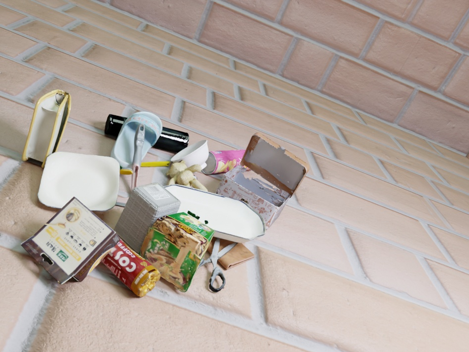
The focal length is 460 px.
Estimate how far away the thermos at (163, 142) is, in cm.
134.9
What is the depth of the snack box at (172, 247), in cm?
89.3
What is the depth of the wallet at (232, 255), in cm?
103.9
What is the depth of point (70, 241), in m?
0.777
